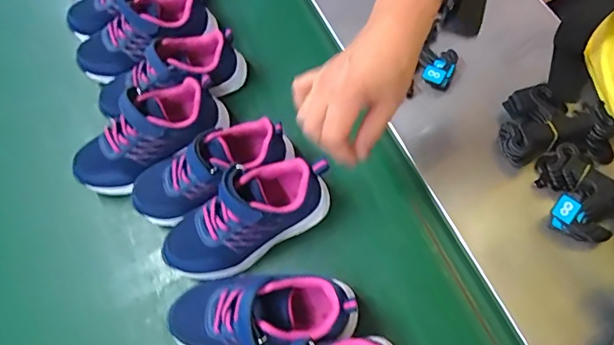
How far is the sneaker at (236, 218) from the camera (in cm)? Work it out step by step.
Edges: (166, 264), (317, 169)
Actual span across the view ~ 17.4 cm
Span in pixels = sqrt((317 - 166)**2 + (264 - 169)**2) = 178 px
Focal length ~ 460 px
Depth = focal length * actual span / span in pixels = 460 * 17.4 / 178 = 45.0 cm
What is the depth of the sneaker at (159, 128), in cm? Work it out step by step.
Edges: (76, 179), (206, 87)
Actual span across the view ~ 17.4 cm
Span in pixels = sqrt((206 - 76)**2 + (179 - 87)**2) = 159 px
Depth = focal length * actual span / span in pixels = 460 * 17.4 / 159 = 50.3 cm
